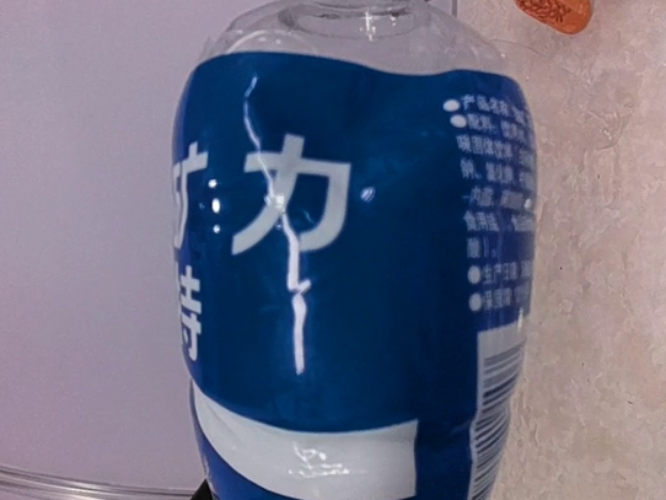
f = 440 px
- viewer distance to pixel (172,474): 59.0 cm
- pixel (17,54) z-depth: 49.5 cm
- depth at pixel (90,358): 55.2 cm
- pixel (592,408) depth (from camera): 36.8 cm
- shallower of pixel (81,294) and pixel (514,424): pixel (514,424)
